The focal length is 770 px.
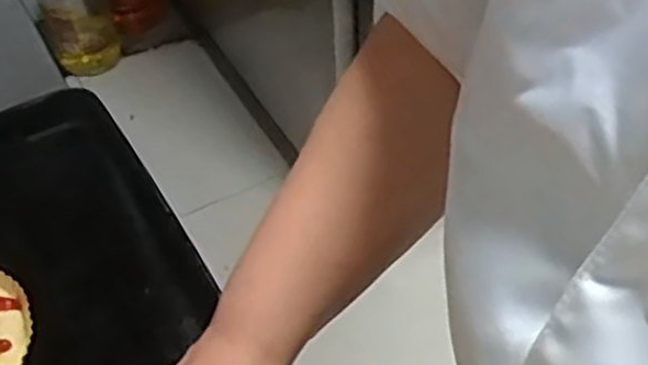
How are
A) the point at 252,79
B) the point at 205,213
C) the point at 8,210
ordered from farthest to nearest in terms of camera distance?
the point at 252,79 → the point at 205,213 → the point at 8,210

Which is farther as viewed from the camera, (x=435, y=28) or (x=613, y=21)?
(x=435, y=28)

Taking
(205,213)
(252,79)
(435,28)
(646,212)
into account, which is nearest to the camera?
(646,212)

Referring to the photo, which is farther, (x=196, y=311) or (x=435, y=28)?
(x=196, y=311)

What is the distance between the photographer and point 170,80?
2.046 meters

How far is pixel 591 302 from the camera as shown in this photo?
168 mm

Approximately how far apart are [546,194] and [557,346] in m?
0.038

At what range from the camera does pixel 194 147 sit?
75.76 inches

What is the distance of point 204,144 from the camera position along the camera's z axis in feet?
6.358

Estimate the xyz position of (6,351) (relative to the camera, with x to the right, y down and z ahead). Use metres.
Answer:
(-0.209, 0.111, 0.531)

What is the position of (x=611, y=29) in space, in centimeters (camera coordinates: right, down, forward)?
(6.8, -3.6, 17.5)

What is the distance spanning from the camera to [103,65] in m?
2.184

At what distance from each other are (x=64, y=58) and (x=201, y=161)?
1.727 ft

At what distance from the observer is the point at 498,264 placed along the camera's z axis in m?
0.205

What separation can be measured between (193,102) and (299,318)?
1699 millimetres

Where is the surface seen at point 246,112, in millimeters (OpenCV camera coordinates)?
(-199, -185, 2035)

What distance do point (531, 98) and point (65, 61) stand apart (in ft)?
6.769

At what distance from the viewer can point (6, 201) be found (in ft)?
2.049

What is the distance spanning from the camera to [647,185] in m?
0.156

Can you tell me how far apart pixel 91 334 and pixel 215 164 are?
52.67 inches

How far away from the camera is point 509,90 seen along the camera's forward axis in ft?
0.654

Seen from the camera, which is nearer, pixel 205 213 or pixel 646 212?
pixel 646 212

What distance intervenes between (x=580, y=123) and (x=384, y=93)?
21.0 centimetres
